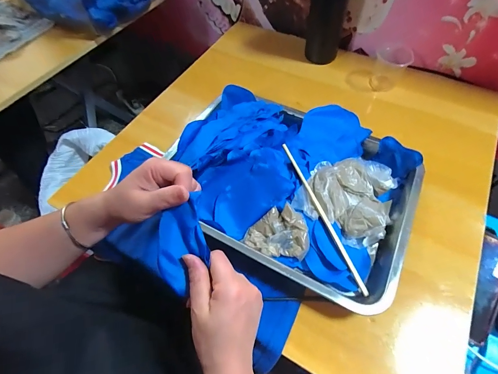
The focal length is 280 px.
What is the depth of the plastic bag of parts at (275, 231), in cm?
38.0
